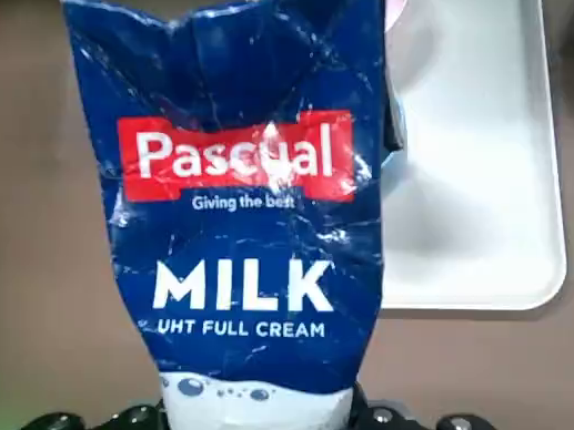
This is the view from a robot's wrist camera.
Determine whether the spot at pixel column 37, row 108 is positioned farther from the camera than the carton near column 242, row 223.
Yes
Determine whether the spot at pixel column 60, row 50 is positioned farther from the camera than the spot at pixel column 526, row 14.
Yes
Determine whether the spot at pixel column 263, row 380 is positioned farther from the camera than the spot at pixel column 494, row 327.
No
